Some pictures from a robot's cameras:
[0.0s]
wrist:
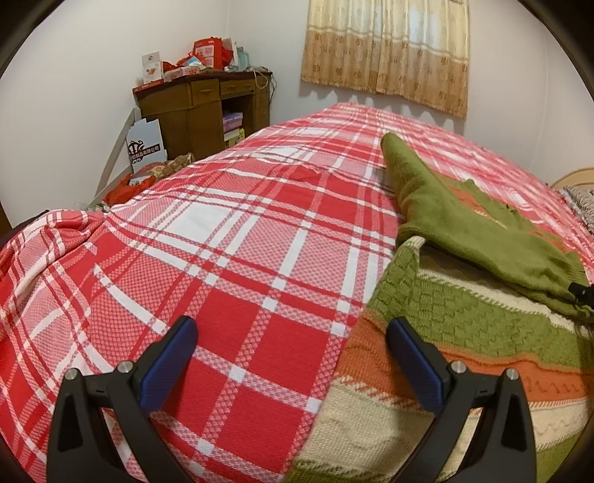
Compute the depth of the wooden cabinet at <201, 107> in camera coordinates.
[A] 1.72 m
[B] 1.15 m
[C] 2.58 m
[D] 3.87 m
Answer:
B
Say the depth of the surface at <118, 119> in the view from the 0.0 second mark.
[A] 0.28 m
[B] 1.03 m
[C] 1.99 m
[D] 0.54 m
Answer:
B
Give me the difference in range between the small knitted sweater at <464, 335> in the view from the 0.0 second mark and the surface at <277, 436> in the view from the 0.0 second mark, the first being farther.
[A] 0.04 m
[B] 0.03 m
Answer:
B
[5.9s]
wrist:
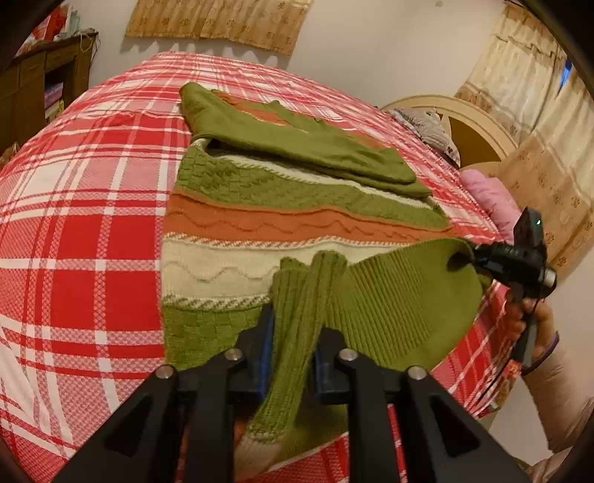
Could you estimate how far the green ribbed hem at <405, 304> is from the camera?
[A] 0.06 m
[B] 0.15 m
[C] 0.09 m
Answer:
B
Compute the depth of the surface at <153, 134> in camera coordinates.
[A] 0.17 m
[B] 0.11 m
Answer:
A
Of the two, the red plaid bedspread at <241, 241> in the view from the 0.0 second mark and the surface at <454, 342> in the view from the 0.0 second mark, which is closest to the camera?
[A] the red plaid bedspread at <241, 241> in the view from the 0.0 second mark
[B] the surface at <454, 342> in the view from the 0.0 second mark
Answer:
B
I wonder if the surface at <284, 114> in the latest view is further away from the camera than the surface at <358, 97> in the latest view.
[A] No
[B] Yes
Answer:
A
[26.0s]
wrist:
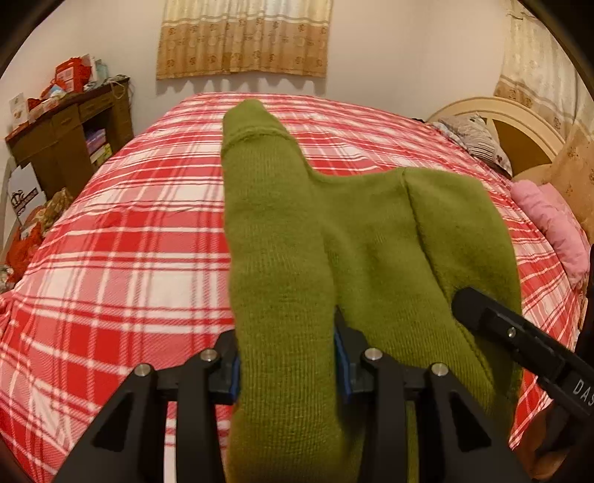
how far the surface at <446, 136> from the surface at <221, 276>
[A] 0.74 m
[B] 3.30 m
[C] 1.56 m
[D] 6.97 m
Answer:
C
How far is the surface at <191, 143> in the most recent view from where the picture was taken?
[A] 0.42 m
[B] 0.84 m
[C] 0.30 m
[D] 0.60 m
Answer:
A
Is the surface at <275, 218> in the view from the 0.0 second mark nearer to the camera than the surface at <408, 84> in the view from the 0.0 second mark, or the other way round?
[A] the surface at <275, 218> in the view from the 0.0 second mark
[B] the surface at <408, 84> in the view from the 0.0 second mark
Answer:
A
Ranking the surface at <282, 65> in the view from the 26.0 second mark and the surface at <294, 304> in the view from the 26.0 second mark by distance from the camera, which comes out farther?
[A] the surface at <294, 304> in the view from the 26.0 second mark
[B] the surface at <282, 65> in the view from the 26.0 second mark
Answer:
B
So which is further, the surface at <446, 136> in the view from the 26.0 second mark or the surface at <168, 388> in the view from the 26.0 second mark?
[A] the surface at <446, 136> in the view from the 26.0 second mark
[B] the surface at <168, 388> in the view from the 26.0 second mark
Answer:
A
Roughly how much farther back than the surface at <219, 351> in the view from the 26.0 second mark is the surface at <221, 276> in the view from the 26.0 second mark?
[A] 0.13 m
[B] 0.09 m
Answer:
A
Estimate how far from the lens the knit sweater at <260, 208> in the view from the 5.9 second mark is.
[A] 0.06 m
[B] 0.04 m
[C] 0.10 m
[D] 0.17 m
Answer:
D
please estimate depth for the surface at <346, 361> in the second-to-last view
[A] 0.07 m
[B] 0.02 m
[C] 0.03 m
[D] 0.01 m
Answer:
A
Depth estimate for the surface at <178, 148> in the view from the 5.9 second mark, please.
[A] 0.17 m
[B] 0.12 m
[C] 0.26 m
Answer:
A
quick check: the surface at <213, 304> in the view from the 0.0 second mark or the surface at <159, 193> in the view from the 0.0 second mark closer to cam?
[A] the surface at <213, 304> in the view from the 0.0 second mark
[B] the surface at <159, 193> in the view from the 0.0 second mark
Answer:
A
